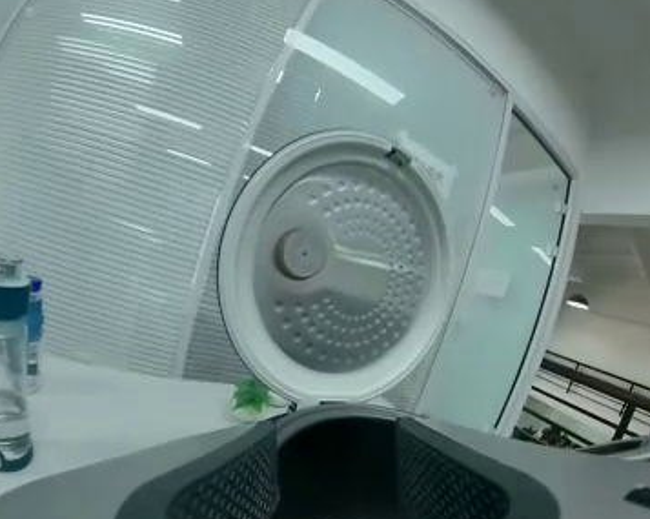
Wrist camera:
Given the point at [301, 175] and the point at [538, 368], the farther one from the lens is the point at [538, 368].
In the real scene, the point at [252, 361] and the point at [468, 101] are separated by 152.9 cm, point to point.
The scene depth at the point at [468, 101] is 119.2 cm.
Between the point at [212, 290] and the point at [252, 361], the more distant from the lens is the point at [212, 290].
The camera's distance to the point at [479, 385] comes out to 156.7 cm.
